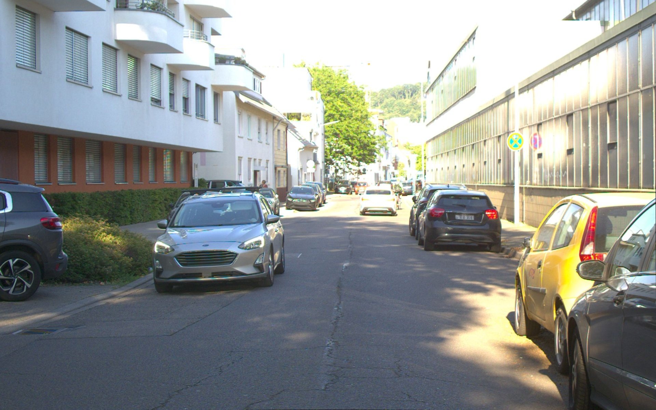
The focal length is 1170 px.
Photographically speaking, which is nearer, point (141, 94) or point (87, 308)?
point (87, 308)

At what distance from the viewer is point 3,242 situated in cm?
1605

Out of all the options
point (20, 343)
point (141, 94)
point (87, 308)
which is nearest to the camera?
point (20, 343)

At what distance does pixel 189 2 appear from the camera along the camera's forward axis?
1961 inches

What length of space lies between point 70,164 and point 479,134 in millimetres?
25044

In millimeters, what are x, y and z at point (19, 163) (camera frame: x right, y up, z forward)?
(-8684, 1056, 33246)

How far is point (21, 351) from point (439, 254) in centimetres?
1538

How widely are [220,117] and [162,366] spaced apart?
47.1 metres

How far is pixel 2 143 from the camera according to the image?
3194cm

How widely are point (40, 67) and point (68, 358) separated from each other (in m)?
21.1

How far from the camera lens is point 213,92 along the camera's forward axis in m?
56.4

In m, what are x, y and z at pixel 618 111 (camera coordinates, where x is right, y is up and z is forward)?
(6.41, 1.94, 25.63)

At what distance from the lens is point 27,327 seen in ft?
45.9

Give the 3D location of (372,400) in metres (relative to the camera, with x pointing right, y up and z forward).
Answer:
(0.34, -1.43, 8.46)

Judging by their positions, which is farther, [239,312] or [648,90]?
[648,90]

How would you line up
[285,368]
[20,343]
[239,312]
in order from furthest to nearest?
1. [239,312]
2. [20,343]
3. [285,368]

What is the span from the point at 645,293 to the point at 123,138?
35.8m

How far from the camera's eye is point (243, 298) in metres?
16.8

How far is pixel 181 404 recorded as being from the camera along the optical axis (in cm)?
848

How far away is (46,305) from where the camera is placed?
53.3ft

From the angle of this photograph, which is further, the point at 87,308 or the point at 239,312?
the point at 87,308

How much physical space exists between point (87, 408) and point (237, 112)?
190 feet

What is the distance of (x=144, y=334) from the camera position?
12.8 meters
